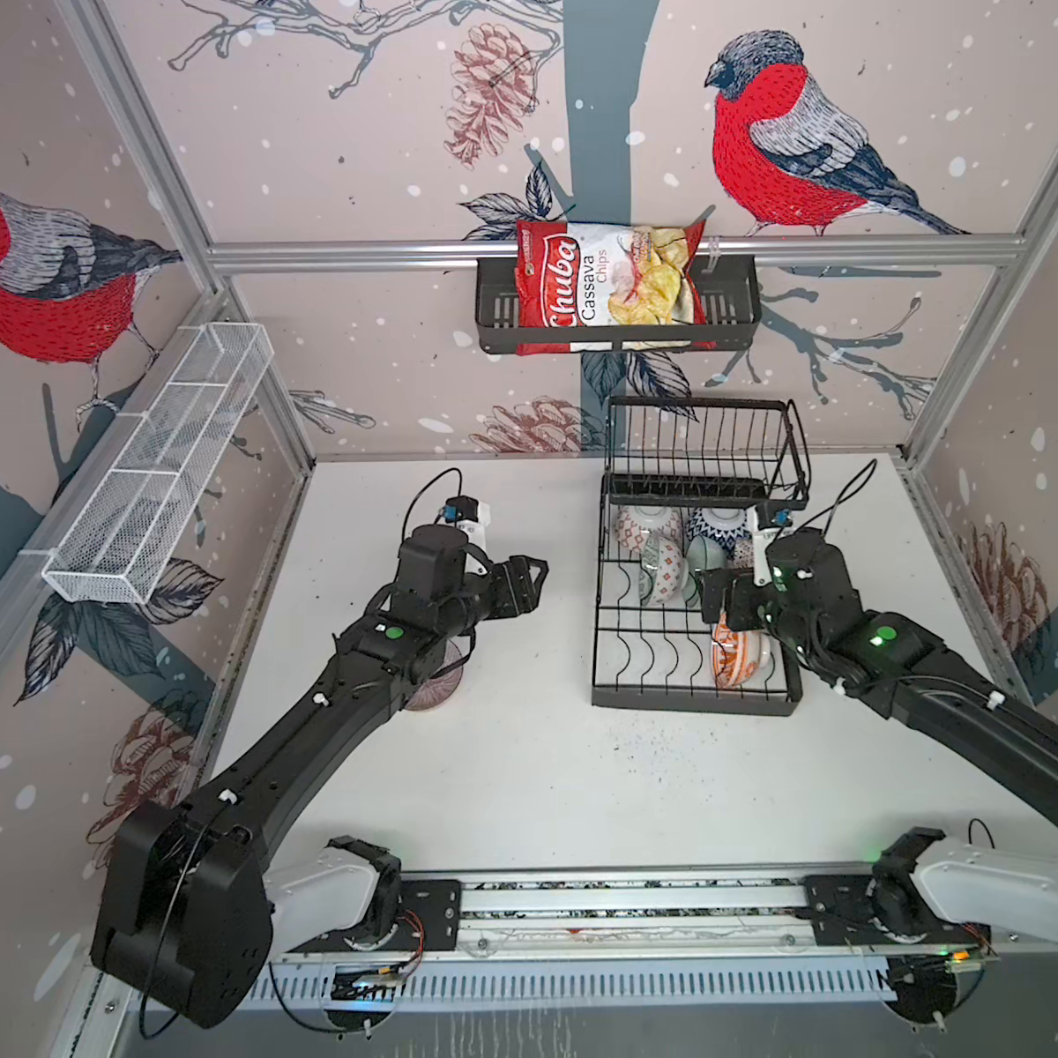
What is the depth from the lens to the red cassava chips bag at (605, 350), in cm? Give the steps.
Edge pixels: (519, 353), (691, 348)
Physical size ≈ 24.5 cm
Size in pixels = √((691 − 519)² + (353 − 348)²) = 172 px
Focal length ≈ 640 px
Depth = focal length × physical size ÷ size in pixels = 640 × 24.5 ÷ 172 = 91.2 cm
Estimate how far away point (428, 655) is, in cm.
59.9
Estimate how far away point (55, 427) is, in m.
0.705
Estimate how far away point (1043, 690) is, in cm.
94.4
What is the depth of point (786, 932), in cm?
73.6
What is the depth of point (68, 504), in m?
0.683
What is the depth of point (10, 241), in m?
0.652
